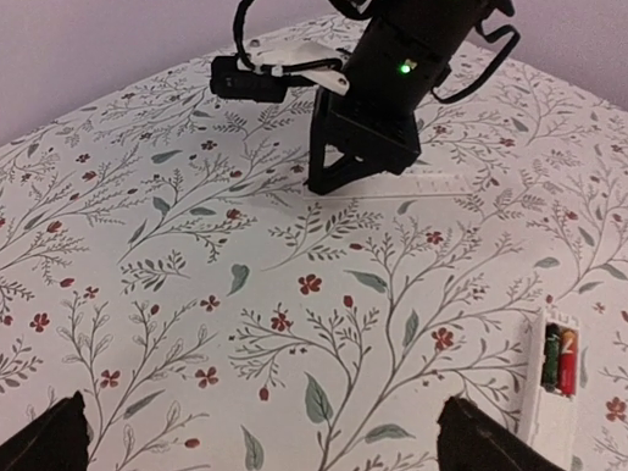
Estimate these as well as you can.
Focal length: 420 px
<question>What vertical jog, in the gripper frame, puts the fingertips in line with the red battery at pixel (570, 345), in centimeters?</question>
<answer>6.6 centimeters down.</answer>
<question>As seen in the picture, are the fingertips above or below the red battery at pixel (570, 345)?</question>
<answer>Below.</answer>
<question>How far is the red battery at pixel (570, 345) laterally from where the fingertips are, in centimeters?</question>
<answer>18.3 centimeters to the right.</answer>
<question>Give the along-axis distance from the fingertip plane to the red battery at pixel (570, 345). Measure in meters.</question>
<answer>0.079 meters.</answer>
